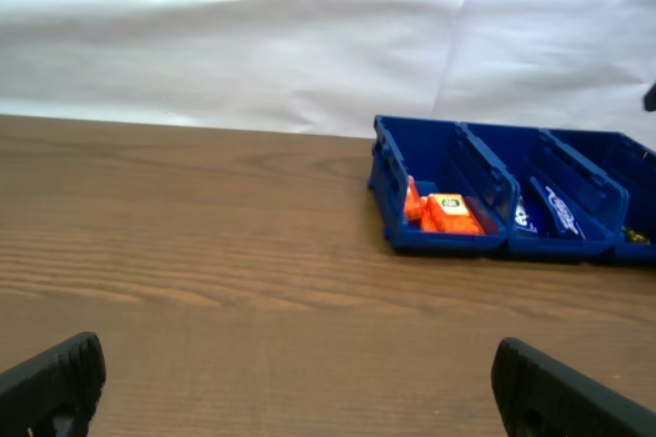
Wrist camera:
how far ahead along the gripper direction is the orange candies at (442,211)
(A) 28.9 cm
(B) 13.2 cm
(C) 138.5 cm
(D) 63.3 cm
(A)
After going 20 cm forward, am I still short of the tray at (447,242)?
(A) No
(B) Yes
(B)
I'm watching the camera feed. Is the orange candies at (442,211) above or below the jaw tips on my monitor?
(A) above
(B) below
(A)
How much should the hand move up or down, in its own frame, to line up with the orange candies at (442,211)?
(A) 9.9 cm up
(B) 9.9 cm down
(B)
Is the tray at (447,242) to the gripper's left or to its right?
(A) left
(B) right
(B)
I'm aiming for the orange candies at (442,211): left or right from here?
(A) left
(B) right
(B)
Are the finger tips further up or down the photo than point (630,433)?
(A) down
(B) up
(B)
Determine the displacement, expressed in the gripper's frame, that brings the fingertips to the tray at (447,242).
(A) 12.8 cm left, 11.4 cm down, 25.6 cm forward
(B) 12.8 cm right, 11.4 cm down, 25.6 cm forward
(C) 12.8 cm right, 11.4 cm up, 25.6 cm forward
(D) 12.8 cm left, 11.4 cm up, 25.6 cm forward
(B)
